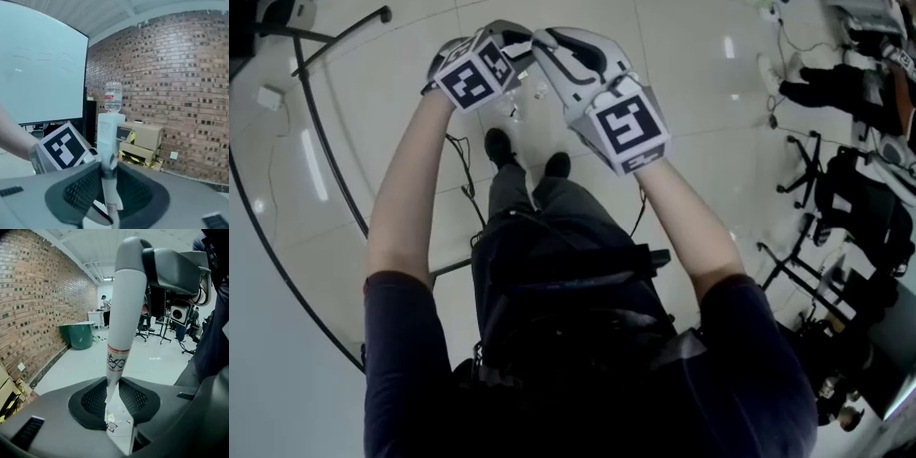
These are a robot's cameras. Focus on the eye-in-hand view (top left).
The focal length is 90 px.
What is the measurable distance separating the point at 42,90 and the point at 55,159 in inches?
25.91

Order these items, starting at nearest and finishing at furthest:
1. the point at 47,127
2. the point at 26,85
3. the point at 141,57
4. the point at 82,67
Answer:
the point at 26,85, the point at 82,67, the point at 141,57, the point at 47,127

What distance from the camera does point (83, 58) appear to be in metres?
0.799

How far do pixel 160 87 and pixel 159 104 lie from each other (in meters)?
0.226

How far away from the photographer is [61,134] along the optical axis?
0.396 feet

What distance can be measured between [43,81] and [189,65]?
151.0cm

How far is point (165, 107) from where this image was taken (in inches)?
43.56

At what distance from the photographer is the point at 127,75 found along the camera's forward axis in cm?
142.2

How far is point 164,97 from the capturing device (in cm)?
110.3

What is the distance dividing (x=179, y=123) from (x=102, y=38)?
222.6 centimetres

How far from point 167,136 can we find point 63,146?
126.8cm

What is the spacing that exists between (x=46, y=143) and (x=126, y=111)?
1404 millimetres

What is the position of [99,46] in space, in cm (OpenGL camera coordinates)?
(-33.9, 157.3, -179.1)

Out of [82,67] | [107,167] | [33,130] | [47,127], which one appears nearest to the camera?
[107,167]

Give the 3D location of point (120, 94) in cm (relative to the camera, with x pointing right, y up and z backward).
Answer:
(8.3, 29.0, -128.3)

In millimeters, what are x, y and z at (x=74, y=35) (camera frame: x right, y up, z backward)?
(-370, 756, -664)

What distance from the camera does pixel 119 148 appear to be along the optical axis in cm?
131.3

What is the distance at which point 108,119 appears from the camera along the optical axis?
119.4cm

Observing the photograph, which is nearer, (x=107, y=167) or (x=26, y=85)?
(x=107, y=167)

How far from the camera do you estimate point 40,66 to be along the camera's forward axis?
0.490 meters

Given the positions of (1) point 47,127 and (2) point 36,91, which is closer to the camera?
(2) point 36,91

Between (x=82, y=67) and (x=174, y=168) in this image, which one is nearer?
(x=82, y=67)

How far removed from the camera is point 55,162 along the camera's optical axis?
3.77 inches
